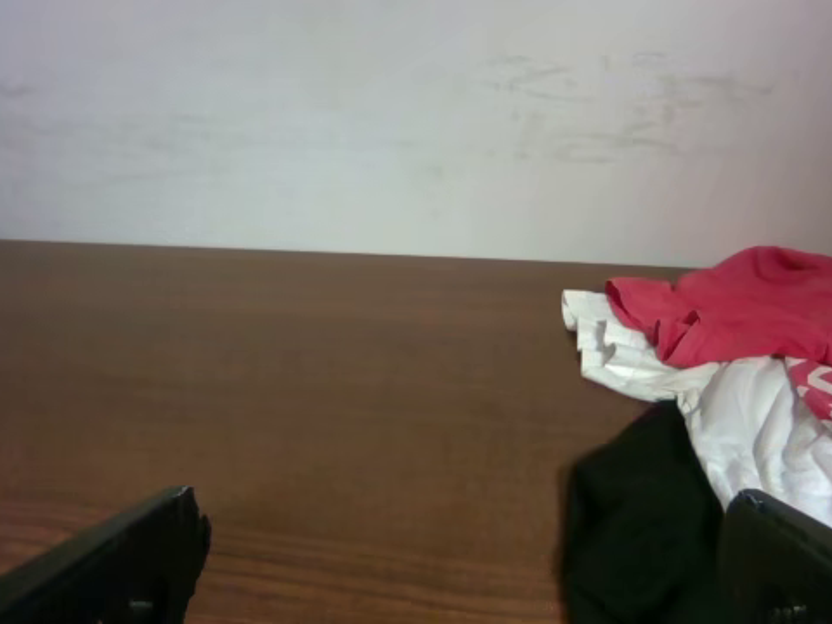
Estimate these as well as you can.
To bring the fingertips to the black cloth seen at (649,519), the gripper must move 9.3 cm right, 14.0 cm down and 14.1 cm forward.
